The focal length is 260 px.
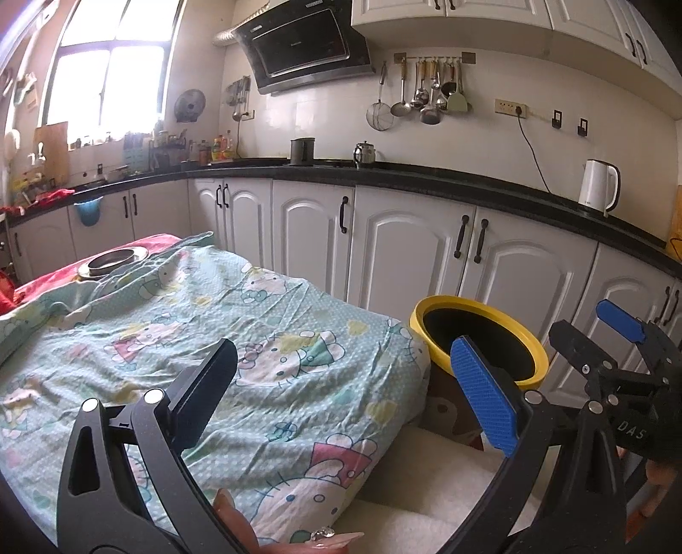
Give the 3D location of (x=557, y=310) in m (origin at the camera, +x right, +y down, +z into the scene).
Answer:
(0.636, 0.112, 0.568)

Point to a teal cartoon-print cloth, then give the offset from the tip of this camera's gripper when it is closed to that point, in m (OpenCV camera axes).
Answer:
(205, 324), offset (-0.179, 0.035, 0.180)

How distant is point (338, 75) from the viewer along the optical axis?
1.186 m

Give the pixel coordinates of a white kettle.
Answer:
(599,186)

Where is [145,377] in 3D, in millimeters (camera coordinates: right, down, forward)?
(-206, 112, 204)

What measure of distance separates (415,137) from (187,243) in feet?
3.738

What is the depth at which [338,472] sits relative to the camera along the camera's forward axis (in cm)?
15.8

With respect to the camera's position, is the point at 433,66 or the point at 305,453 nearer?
the point at 305,453

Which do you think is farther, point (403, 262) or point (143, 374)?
point (403, 262)

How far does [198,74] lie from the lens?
153.4 centimetres

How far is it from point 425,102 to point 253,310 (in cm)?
125.6

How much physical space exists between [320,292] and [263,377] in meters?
0.191

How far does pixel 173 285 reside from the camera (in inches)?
15.37

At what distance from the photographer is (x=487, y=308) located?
497 mm

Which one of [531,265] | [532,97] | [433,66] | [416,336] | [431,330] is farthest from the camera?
[433,66]

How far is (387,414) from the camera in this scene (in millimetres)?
218

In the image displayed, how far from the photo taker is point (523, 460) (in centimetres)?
3.9

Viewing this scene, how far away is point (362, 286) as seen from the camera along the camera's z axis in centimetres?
93.7

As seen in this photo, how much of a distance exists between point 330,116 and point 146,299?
1.434 m

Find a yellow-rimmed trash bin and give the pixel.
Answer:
[478,337]

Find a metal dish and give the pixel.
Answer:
(113, 260)
